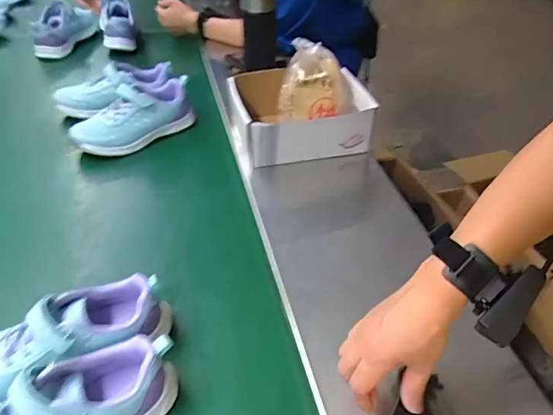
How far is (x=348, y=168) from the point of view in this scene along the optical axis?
0.807 metres

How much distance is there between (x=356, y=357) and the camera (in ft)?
1.270

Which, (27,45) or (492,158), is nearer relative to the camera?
(27,45)

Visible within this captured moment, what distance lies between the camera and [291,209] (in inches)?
29.44

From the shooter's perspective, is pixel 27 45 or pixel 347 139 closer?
pixel 347 139

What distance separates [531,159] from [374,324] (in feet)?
0.619

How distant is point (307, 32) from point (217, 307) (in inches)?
35.39

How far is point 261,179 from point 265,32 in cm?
33.0

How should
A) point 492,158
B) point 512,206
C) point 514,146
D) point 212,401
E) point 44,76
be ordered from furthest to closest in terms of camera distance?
point 514,146, point 492,158, point 44,76, point 212,401, point 512,206

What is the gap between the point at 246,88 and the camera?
2.802 ft

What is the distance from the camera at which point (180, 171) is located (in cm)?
80.2

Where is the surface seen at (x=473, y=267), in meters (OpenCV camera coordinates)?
(0.161, 0.049, 0.350)

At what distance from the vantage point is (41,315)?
437 millimetres

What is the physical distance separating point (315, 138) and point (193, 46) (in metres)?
0.712

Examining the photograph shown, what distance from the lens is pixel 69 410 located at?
1.260 feet

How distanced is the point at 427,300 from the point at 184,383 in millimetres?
290

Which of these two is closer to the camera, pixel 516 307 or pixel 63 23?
pixel 516 307

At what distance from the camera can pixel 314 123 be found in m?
0.732

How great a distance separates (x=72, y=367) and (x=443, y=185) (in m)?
1.899

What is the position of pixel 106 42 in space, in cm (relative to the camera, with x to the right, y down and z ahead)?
(-45.6, -44.1, 121.4)

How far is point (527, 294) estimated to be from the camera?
14.14 inches

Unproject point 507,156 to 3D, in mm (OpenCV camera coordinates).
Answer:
(913, -200, 1723)

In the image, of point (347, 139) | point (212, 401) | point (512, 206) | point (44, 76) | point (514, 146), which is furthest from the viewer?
point (514, 146)
